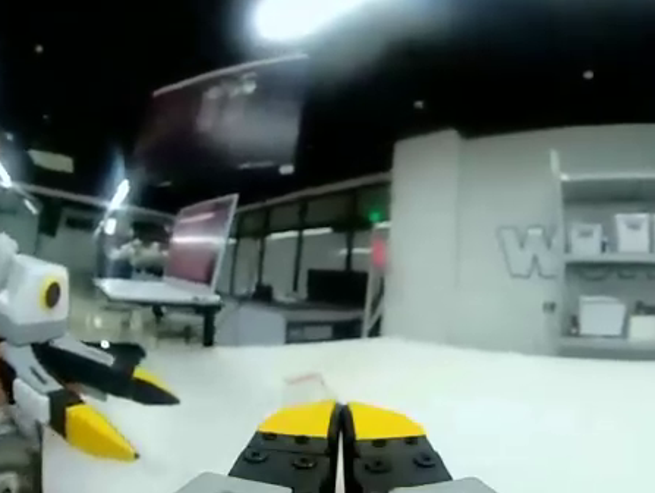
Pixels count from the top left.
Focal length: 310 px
**Question:** Depth to the spot at (271, 386), please. [centimeters] Tell me briefly.
**Answer:** Seen from the camera, the spot at (271, 386) lies at a depth of 49.2 cm.

**Question:** Depth to the spot at (220, 440), please. [centimeters] Tell me briefly.
**Answer:** Seen from the camera, the spot at (220, 440) lies at a depth of 27.4 cm.

**Question:** Depth to the spot at (214, 260), please. [centimeters] Tell me briefly.
**Answer:** Seen from the camera, the spot at (214, 260) lies at a depth of 68.2 cm.

**Question:** Depth to the spot at (333, 63), please. [centimeters] Tell me briefly.
**Answer:** Seen from the camera, the spot at (333, 63) lies at a depth of 243.2 cm.

**Question:** Depth to the spot at (563, 128), please. [centimeters] Tell me briefly.
**Answer:** Seen from the camera, the spot at (563, 128) lies at a depth of 227.7 cm.

**Question:** Depth to the spot at (355, 245), please. [centimeters] Tell me briefly.
**Answer:** Seen from the camera, the spot at (355, 245) lies at a depth of 408.1 cm.

**Question:** What distance separates the spot at (148, 418) from the camera? [centimeters] Tell me briefly.
**Answer:** Seen from the camera, the spot at (148, 418) lies at a depth of 28.0 cm.

